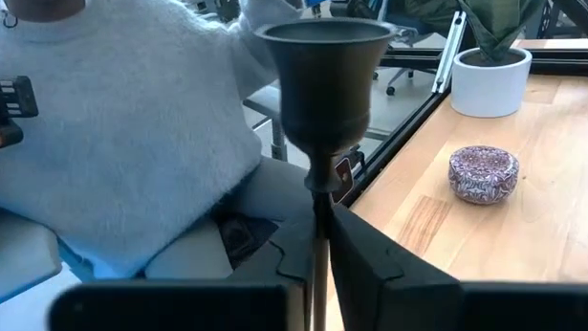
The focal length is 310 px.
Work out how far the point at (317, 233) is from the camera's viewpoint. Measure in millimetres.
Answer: approx. 97 millimetres
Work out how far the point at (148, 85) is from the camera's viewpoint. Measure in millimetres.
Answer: approx. 487 millimetres
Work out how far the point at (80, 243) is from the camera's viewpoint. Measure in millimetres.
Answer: approx. 555 millimetres
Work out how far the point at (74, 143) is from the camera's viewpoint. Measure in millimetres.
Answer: approx. 459 millimetres
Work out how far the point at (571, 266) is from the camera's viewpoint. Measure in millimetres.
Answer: approx. 249 millimetres
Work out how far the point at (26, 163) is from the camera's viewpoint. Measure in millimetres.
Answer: approx. 447 millimetres
